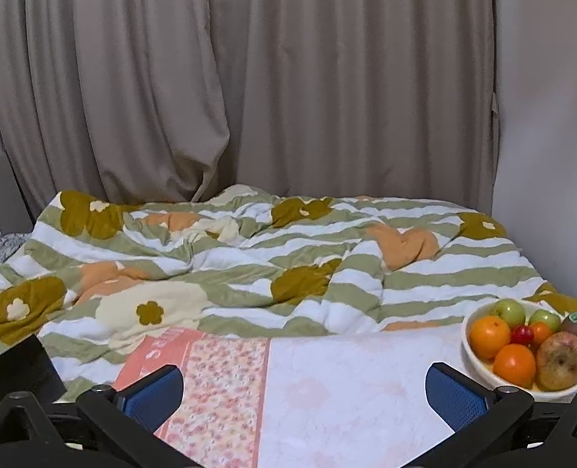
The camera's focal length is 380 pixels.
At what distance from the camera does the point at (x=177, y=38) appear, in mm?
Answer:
1235 mm.
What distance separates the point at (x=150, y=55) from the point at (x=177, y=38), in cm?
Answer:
11.7 cm.
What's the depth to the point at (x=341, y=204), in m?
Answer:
1.407 m.
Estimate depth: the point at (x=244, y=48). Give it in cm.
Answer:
135.1 cm.
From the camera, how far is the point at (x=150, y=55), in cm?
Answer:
125.0 cm.
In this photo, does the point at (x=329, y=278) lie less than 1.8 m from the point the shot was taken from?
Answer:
Yes.
